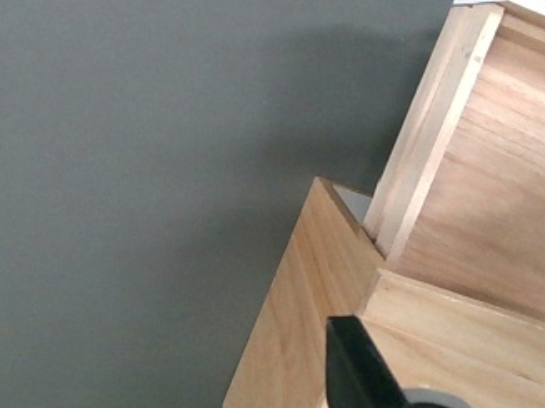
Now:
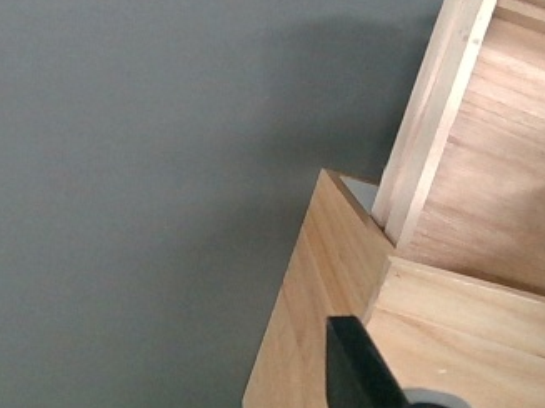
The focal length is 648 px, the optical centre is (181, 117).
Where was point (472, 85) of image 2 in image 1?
[471, 103]
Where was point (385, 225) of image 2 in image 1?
[377, 237]
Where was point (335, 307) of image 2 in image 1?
[322, 316]
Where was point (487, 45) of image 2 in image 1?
[488, 64]
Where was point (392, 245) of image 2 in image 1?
[382, 258]
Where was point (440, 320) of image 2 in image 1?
[426, 335]
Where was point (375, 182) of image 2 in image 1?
[369, 193]
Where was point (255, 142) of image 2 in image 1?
[251, 146]
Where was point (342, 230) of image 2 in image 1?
[333, 240]
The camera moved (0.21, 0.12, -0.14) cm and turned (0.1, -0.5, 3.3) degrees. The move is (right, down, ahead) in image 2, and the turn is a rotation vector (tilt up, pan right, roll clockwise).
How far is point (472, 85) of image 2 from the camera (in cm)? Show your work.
Match in image 1: (471, 103)
Lens distortion: small
Corrected for the turn = (471, 103) rotated by (-0.1, 0.5, -3.3) degrees = (477, 87)
Parallax in x = 477 − 472 = 5 px, too small to triangulate
Depth ≈ 46.4 cm
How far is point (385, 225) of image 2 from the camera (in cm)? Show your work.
Match in image 1: (377, 237)
Lens distortion: small
Corrected for the turn = (377, 237) rotated by (-0.1, 0.5, -3.3) degrees = (390, 227)
Parallax in x = 390 − 385 = 5 px, too small to triangulate
Depth ≈ 45.4 cm
